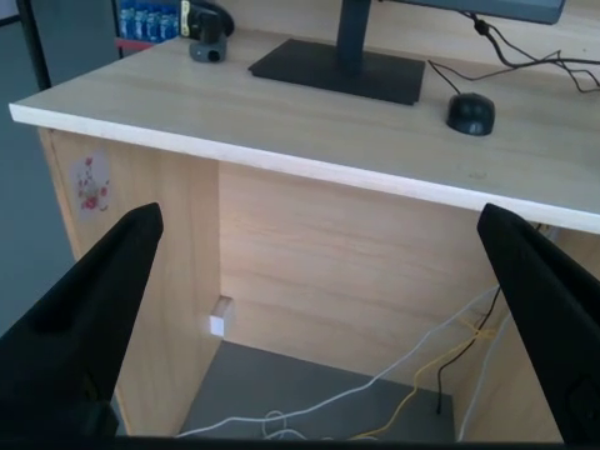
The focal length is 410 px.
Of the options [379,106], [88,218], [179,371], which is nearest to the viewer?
[88,218]

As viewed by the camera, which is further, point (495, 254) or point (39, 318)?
point (495, 254)

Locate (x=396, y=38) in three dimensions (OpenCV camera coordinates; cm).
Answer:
(17.7, -34.5, 75.8)

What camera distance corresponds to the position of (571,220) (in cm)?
38.2

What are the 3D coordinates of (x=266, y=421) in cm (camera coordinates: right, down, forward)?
(-9.9, 57.2, 117.3)

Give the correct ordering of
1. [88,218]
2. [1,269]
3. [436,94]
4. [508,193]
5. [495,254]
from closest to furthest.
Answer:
[495,254] < [508,193] < [88,218] < [436,94] < [1,269]

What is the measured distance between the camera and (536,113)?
1.899 ft

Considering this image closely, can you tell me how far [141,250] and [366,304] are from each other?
1.055 metres

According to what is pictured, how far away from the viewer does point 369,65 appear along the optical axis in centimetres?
65.4

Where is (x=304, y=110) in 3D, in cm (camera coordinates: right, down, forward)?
(0.4, -13.5, 48.5)

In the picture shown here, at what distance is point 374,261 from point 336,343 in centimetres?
33.7

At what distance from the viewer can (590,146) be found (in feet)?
1.658

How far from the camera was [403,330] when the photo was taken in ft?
3.778

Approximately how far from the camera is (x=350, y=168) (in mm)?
389

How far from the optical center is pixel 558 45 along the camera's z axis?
2.312 ft

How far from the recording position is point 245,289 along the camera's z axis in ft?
3.894

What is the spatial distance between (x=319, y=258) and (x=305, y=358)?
1.373ft

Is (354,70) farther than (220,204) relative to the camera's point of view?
No

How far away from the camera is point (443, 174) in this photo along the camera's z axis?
1.319 feet

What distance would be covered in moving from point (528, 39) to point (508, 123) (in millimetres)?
281

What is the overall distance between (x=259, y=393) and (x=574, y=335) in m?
1.252

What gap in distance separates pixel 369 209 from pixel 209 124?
1.974ft

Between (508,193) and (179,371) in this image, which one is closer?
(508,193)
